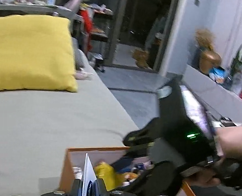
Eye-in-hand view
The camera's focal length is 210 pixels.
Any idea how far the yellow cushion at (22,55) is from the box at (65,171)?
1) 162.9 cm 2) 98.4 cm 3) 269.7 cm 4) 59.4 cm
4

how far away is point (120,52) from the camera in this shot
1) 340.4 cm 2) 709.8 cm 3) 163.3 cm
1

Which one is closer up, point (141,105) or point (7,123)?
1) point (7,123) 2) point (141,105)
1

